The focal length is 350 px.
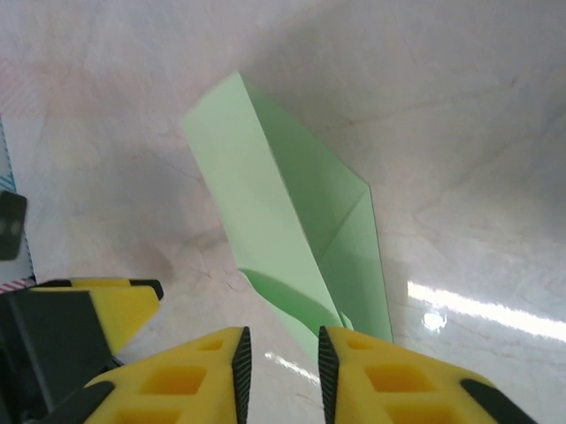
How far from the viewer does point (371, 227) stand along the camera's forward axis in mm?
158

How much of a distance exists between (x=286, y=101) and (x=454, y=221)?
9.5 centimetres

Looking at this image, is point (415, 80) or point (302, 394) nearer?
point (415, 80)

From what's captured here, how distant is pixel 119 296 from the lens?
0.190 m

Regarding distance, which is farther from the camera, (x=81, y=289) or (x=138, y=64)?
(x=138, y=64)

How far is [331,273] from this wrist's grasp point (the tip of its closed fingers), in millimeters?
70

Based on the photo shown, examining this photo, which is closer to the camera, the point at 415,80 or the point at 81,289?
the point at 415,80

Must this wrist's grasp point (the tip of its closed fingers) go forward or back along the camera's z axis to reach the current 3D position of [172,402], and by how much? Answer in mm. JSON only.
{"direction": "back", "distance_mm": 36}

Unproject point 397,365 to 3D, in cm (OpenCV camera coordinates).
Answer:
(2.4, 3.0, 6.9)

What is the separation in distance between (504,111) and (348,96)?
2.36 inches

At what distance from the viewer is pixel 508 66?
114mm

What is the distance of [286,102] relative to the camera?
172 millimetres

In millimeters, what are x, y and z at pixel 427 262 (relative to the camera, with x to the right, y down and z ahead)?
(62, 21, 145)

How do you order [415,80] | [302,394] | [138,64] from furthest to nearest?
[138,64]
[302,394]
[415,80]

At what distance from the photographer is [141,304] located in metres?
0.198

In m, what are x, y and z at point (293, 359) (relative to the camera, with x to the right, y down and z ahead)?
(0.009, 0.088, 0.210)

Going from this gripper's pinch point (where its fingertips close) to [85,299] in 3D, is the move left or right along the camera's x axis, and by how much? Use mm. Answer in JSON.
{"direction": "left", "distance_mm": 101}

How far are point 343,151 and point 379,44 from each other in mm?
46

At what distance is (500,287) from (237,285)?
0.150 m

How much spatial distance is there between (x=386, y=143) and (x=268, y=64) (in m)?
0.074

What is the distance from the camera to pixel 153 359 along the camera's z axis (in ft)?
0.232

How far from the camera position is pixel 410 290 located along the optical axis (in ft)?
0.501

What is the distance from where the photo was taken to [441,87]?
128 millimetres

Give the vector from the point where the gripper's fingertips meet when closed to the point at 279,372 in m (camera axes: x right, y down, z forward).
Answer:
(-0.001, 0.066, 0.128)

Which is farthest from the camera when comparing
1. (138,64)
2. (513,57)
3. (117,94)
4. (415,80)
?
(117,94)

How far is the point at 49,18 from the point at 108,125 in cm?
12.8

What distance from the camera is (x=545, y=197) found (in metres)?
0.115
